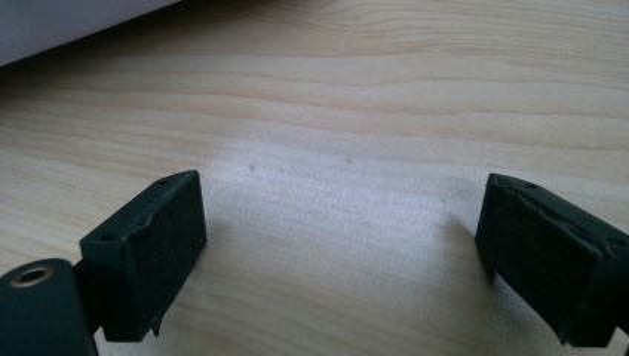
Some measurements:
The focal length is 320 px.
Question: Quick one: depth of point (x=425, y=77) (centimetres)?
Answer: 12.9 centimetres

Question: Quick one: depth of point (x=282, y=64) (centimetres)?
Answer: 13.2 centimetres

Question: Quick one: depth of point (x=475, y=211) (centimetres)?
Answer: 10.4 centimetres

Question: Quick one: depth of point (x=439, y=190) (centimetres)?
Answer: 10.7 centimetres

Question: Quick one: depth of point (x=594, y=337) (centimetres)?
Answer: 6.1 centimetres

Question: Quick one: depth of point (x=614, y=149) (centimetres)?
Answer: 11.4 centimetres

Question: From point (x=594, y=337), how far is point (x=282, y=64) (centimetres)?
Answer: 12.4 centimetres

Question: Straight-line distance, point (x=425, y=77) to point (x=614, y=149) (centimetres)?
Answer: 7.1 centimetres

